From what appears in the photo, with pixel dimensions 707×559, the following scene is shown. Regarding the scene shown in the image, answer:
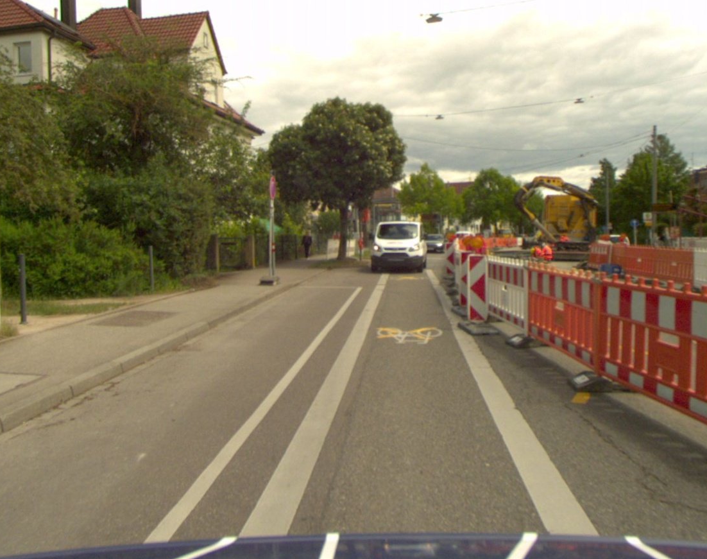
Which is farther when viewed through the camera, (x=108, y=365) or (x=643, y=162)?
(x=643, y=162)

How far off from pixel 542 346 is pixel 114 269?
385 inches

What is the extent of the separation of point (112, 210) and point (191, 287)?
279cm

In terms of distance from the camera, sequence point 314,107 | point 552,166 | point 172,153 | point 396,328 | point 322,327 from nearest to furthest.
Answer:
point 396,328 → point 322,327 → point 172,153 → point 314,107 → point 552,166

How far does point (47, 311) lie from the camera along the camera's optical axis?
10.7 m

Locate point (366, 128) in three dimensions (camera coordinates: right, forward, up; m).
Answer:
(0.49, 24.05, 6.30)

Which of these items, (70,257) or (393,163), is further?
(393,163)

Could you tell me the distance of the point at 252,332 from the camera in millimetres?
9823

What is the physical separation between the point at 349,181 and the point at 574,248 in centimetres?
1357

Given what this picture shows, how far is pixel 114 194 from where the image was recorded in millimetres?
13970

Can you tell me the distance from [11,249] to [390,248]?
13.2 m

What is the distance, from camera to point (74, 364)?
7.07 metres

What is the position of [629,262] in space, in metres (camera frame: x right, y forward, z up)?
(8.85, 19.24, 0.60)

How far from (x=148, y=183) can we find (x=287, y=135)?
10788mm

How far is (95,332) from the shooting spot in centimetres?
918

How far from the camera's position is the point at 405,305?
12385 millimetres

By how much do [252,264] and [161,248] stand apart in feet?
29.7

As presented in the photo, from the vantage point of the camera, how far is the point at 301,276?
20.9 m

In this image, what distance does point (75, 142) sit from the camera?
1674 centimetres

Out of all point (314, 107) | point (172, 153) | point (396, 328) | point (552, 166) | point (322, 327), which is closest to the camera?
point (396, 328)

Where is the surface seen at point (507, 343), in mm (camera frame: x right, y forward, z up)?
(2049, 8031, -845)

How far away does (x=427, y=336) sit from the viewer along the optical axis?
8.93 metres

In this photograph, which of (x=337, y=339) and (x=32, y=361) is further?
(x=337, y=339)
